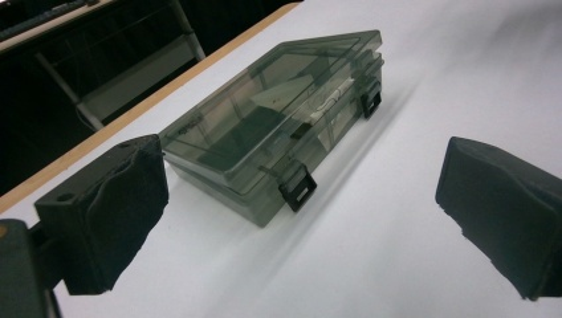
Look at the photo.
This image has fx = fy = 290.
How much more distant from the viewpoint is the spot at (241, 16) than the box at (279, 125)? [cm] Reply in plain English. I'd say 189.5 centimetres.
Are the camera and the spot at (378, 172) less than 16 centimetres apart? No.
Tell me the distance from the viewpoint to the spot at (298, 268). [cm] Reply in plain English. About 18.4 centimetres from the camera.
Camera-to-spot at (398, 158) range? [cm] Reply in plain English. Maybe 22.8 centimetres.
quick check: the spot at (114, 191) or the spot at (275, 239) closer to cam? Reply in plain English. The spot at (114, 191) is nearer the lens.
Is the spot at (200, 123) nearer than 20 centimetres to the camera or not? No.
